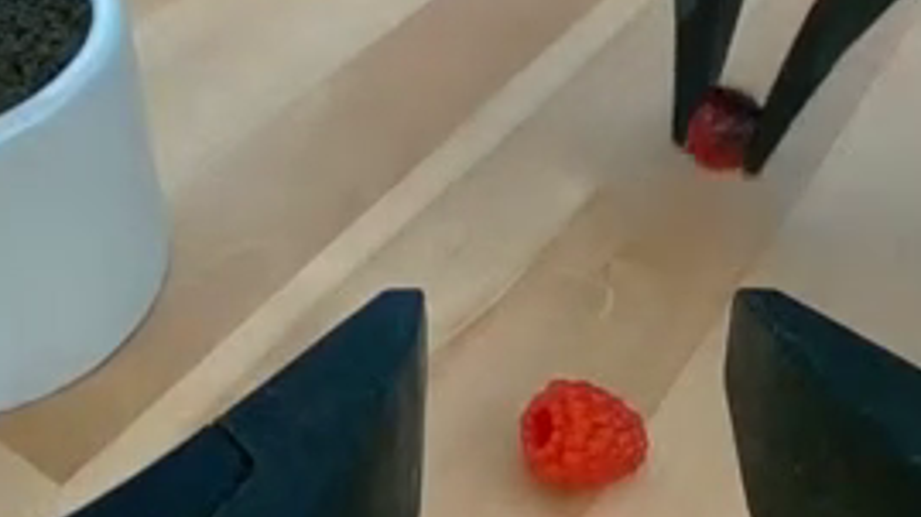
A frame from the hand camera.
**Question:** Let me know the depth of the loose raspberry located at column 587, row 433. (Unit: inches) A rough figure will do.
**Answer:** 9 in.

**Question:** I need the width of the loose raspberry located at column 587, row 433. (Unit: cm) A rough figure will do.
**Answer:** I'd estimate 3 cm.

